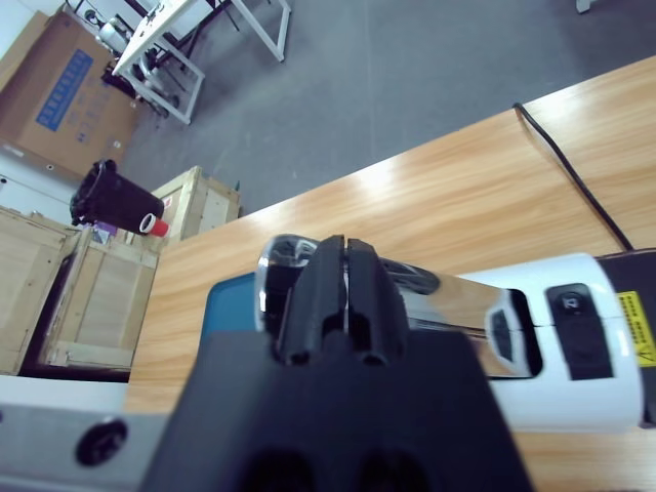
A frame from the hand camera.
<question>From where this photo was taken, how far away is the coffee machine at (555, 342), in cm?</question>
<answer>Somewhere near 15cm.</answer>
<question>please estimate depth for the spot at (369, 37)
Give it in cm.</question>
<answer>It's about 202cm away.</answer>
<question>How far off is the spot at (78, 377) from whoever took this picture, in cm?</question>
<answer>Its depth is about 83cm.</answer>
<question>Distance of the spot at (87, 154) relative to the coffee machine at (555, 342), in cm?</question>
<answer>Close to 484cm.</answer>
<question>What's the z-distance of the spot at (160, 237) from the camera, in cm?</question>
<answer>That's 126cm.</answer>
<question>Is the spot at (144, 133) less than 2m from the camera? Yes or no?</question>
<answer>No.</answer>
